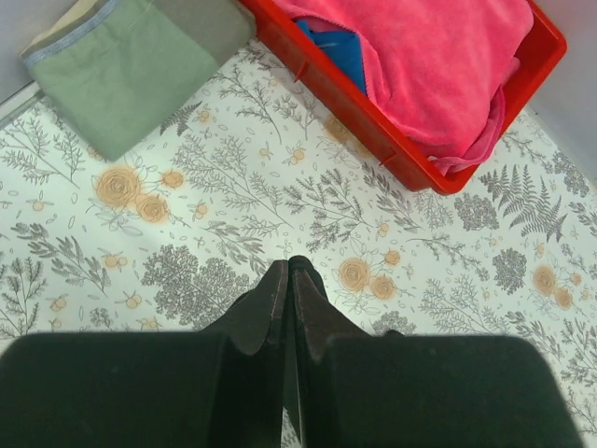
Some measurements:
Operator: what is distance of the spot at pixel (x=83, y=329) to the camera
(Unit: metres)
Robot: 0.358 m
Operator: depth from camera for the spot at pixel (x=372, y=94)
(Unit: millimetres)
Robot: 397 mm
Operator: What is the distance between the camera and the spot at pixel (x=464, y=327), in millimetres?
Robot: 465 mm
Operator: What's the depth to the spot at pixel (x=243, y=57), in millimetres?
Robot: 436 mm
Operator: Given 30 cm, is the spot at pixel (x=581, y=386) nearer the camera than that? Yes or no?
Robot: no
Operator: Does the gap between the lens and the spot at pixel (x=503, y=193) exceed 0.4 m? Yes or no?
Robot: yes
